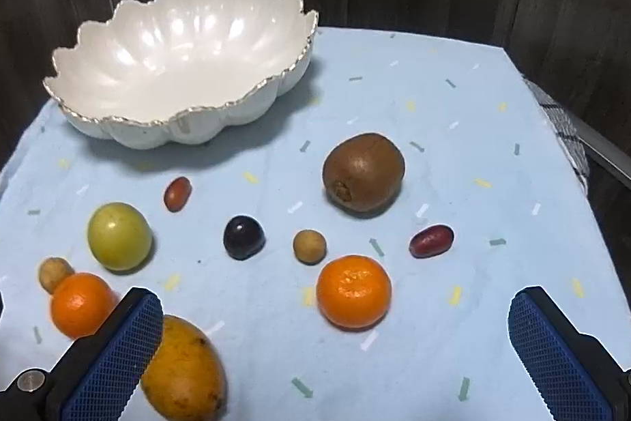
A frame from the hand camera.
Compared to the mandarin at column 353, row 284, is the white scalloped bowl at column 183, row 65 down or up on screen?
up
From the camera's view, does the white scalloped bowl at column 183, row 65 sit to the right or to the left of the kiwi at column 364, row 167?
left
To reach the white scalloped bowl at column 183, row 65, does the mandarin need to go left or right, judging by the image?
left
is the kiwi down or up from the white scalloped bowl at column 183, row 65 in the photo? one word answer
down
